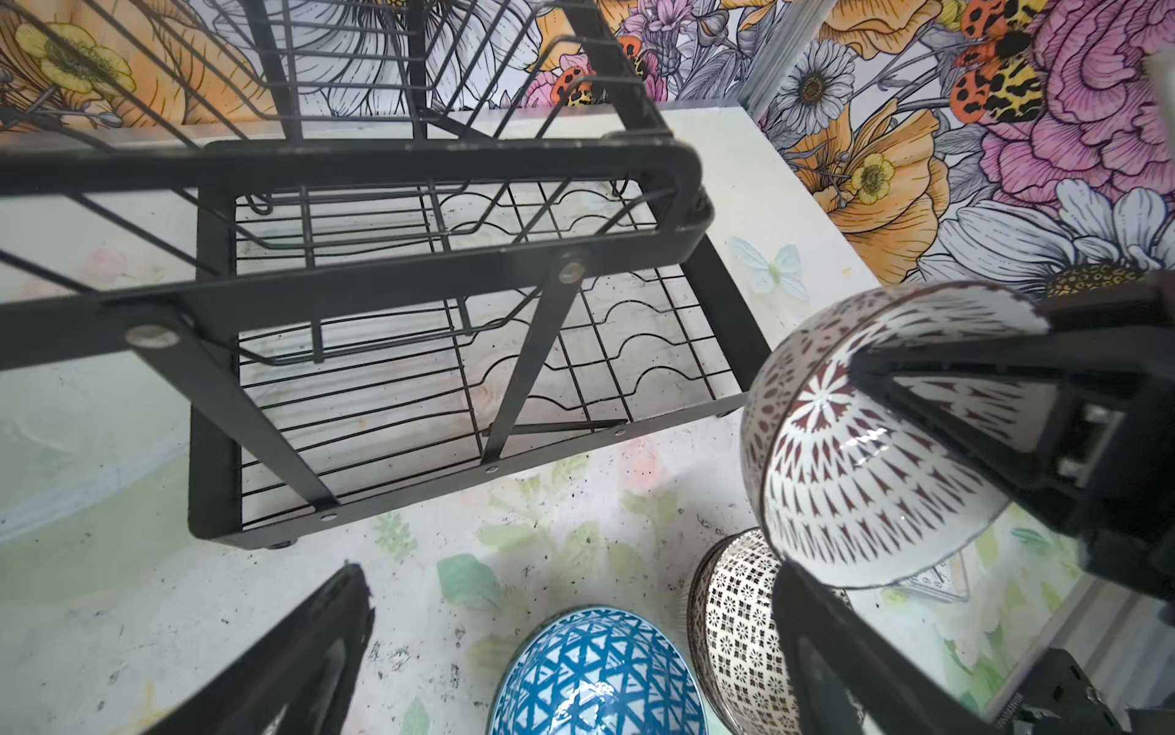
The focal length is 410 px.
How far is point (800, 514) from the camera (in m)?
0.180
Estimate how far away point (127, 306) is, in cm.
8.2
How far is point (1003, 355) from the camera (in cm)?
14.1
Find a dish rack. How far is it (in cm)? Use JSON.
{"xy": [352, 307], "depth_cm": 10.5}
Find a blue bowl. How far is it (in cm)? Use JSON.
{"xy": [597, 675], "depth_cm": 21.8}
